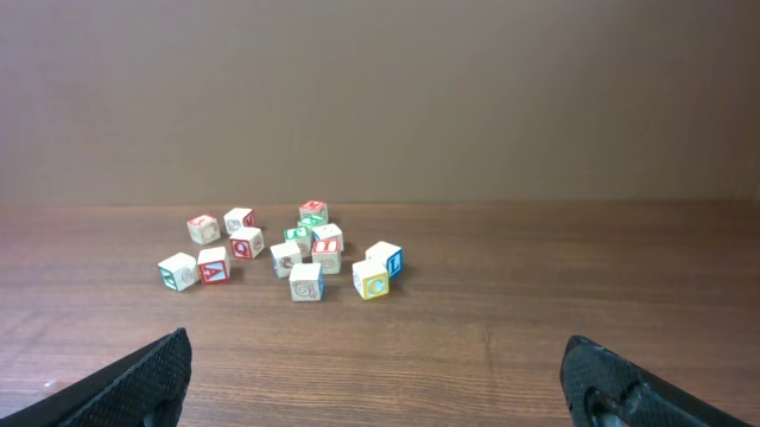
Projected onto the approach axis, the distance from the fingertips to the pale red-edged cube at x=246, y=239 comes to 35.6 centimeters.
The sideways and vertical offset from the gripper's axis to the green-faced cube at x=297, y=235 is 10.2 centimeters to the left and 15.6 centimeters down.
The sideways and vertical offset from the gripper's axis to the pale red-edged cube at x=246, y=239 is 16.7 centimeters to the left and 16.2 centimeters down.
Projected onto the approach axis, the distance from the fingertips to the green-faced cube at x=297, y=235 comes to 35.7 centimeters.
